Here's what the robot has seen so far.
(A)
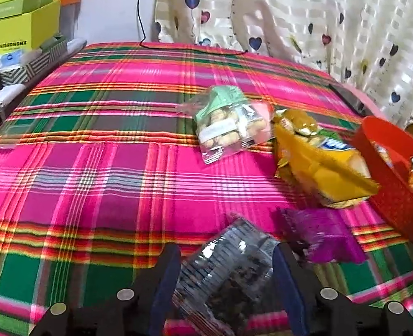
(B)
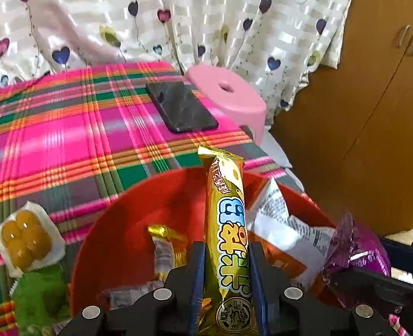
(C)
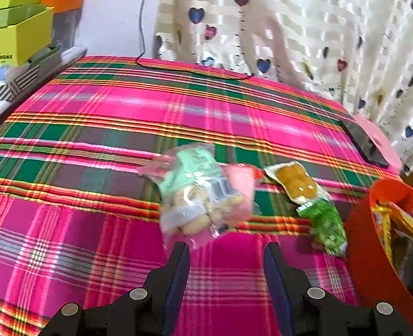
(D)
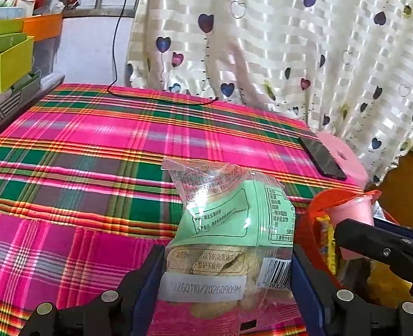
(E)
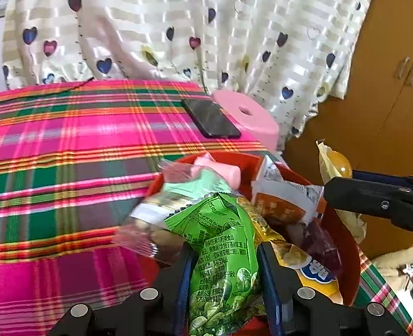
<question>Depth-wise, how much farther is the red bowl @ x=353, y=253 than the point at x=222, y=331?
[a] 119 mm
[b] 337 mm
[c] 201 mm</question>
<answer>a</answer>
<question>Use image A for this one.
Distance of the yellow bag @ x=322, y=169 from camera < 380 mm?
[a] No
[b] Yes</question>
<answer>b</answer>
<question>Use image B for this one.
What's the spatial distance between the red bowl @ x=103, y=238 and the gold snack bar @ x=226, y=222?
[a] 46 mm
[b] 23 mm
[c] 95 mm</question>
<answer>c</answer>
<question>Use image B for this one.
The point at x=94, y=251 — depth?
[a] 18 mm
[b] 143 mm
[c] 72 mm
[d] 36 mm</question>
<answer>b</answer>
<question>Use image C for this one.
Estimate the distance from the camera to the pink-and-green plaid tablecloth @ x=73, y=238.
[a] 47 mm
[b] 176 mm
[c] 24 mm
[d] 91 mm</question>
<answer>b</answer>
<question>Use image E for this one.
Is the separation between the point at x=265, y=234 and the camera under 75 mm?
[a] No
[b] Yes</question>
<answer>a</answer>
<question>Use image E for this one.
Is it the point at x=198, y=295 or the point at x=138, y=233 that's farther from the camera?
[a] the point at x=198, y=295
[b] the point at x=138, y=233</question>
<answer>b</answer>
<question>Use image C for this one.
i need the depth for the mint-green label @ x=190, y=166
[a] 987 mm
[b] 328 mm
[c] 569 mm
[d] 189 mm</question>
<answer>d</answer>
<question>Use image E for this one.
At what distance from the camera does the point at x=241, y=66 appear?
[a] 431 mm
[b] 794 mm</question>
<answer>b</answer>
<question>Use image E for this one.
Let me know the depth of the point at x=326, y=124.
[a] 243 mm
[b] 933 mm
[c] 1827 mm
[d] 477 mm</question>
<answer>b</answer>
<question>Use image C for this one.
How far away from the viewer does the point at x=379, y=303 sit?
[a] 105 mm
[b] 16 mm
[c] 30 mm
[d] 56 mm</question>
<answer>d</answer>
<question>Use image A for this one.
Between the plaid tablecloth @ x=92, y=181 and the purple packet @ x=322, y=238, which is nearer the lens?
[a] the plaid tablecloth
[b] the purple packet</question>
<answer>b</answer>
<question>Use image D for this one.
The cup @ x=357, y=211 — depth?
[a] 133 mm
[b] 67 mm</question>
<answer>a</answer>
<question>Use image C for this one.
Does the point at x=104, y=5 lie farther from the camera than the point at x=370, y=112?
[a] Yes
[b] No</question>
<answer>b</answer>
